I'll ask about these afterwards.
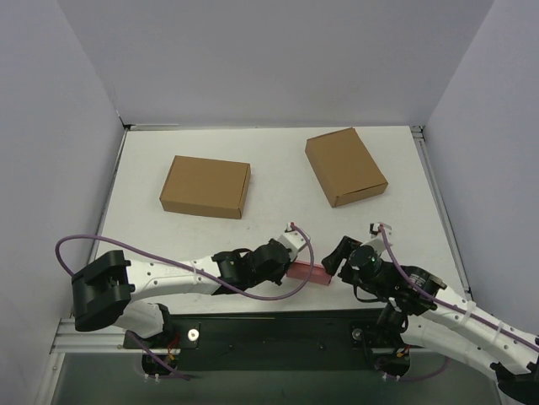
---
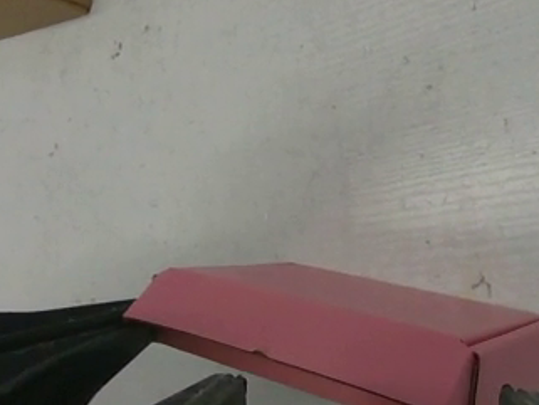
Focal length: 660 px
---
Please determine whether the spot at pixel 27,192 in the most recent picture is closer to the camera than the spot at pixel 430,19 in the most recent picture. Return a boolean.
false
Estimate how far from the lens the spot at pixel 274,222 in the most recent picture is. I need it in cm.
That's 31.9 centimetres.
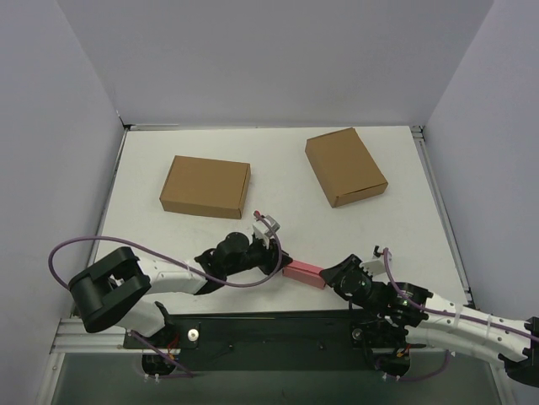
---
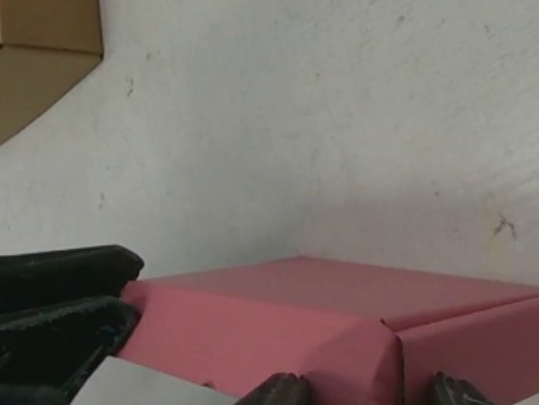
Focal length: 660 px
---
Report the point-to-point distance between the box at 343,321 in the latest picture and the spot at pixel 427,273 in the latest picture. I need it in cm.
Roughly 8.7 centimetres.
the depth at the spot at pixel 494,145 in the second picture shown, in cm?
The camera is 25.1 centimetres from the spot at pixel 494,145 in the second picture shown.
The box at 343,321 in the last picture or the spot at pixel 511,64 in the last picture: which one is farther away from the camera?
I think the spot at pixel 511,64 in the last picture.
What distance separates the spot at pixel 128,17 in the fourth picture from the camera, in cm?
39.6 centimetres or so.
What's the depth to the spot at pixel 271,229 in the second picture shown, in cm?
Roughly 32.0 centimetres.
